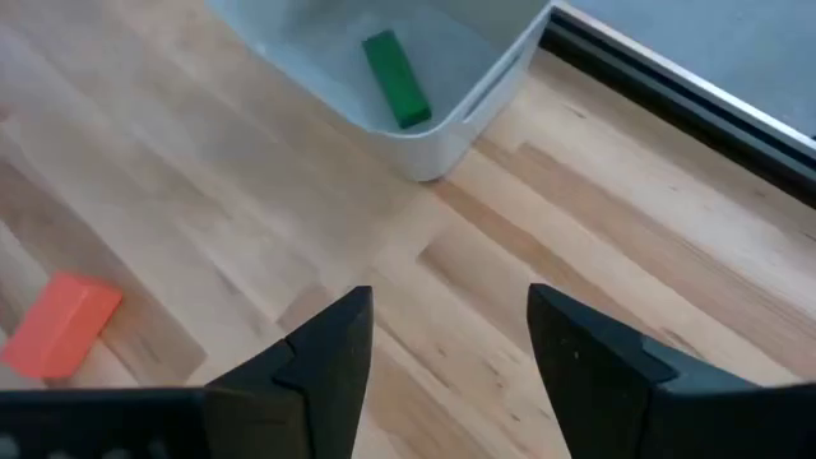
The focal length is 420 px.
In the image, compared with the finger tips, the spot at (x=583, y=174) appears higher.
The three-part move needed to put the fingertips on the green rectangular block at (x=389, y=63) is 0.031 m to the left, 0.064 m up and 0.232 m forward.
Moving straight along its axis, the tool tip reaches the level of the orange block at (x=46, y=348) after 0.114 m.
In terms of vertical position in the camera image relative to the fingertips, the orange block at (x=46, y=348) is further down.
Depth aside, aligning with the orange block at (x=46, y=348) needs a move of 0.238 m to the left and 0.101 m down.
